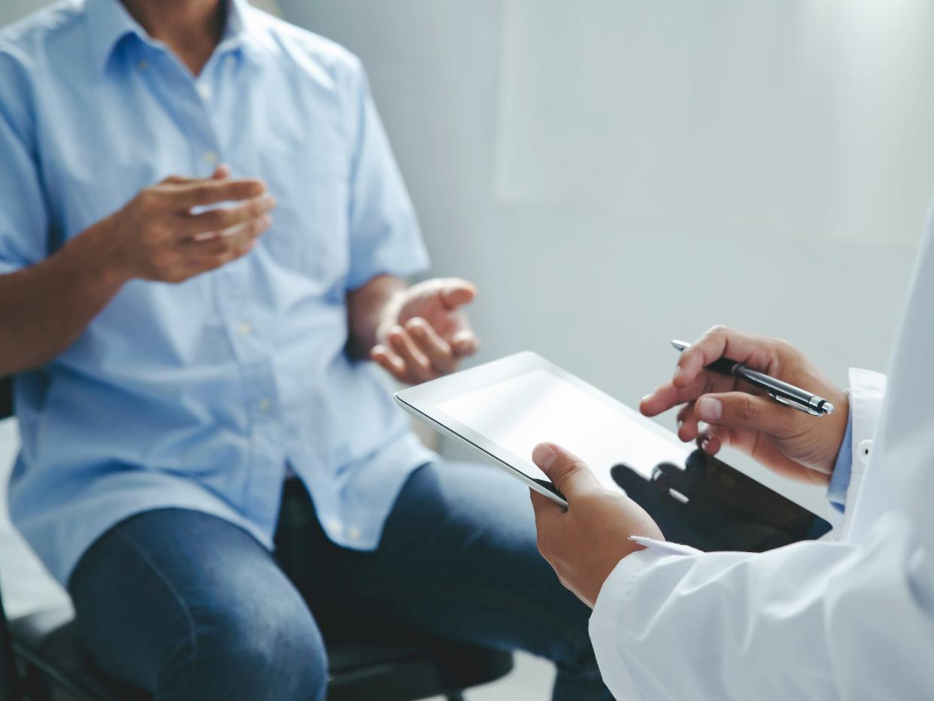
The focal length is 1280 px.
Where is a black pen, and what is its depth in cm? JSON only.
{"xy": [768, 385], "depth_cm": 92.5}
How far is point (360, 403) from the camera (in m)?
1.286
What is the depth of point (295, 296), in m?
1.229
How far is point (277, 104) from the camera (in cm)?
127.2
